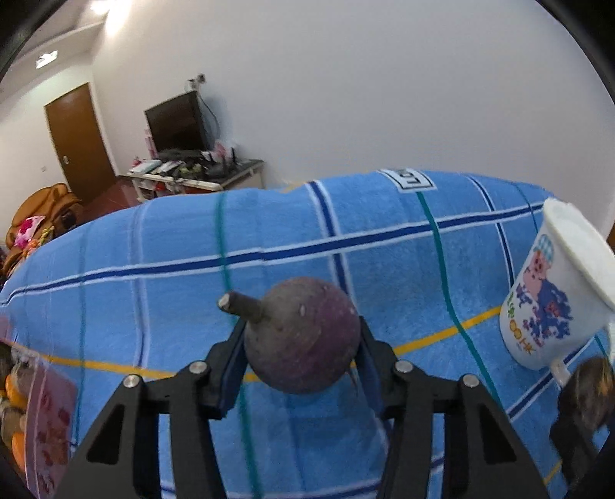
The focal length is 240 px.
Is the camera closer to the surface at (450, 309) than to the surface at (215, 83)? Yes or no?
Yes

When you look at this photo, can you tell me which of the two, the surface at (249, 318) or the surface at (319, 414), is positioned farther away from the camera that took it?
The surface at (319, 414)

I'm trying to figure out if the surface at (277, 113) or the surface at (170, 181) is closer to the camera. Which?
The surface at (277, 113)

